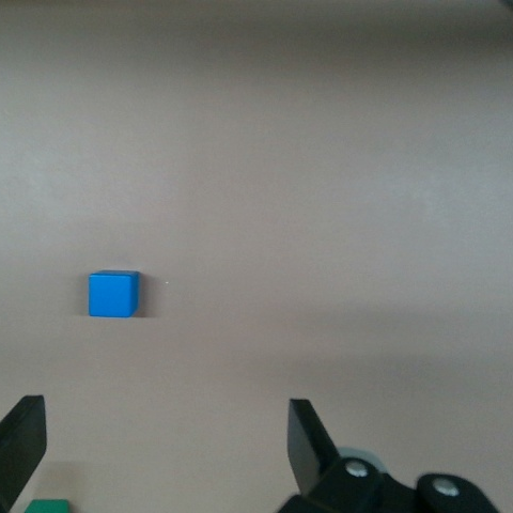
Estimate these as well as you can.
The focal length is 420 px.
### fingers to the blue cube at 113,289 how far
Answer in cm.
I estimate 32 centimetres.

